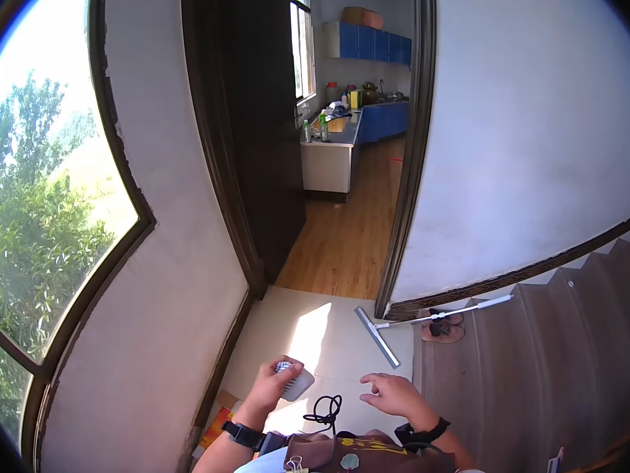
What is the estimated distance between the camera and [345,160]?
2.019 metres

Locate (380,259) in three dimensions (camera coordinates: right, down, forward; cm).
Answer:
(50.7, 17.8, 181.0)

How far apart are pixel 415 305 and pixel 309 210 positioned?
127.6cm

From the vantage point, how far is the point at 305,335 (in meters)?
1.381

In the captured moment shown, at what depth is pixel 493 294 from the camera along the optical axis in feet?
3.301

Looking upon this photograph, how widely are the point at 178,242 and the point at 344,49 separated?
2964mm

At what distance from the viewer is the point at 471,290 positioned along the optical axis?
108.8 cm

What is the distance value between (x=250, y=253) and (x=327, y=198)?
108.8cm

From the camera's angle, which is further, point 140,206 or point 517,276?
point 517,276

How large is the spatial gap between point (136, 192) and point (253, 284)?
3.142 ft

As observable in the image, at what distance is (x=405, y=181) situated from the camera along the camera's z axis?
84.6cm

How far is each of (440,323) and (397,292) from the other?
12.12 inches

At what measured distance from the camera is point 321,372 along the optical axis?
3.907ft

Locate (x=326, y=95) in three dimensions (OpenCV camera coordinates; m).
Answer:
(0.131, -1.771, 2.669)

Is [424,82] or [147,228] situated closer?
[424,82]

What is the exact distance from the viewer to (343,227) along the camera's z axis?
2.101 metres

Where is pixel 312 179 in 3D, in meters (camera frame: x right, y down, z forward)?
(-0.018, -0.468, 1.961)

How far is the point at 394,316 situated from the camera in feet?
4.478

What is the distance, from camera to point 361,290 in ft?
5.260

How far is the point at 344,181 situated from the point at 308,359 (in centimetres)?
151.9

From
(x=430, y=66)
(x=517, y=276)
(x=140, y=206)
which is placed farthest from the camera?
(x=517, y=276)

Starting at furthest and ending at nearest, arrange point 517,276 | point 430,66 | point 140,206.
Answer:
point 517,276
point 140,206
point 430,66
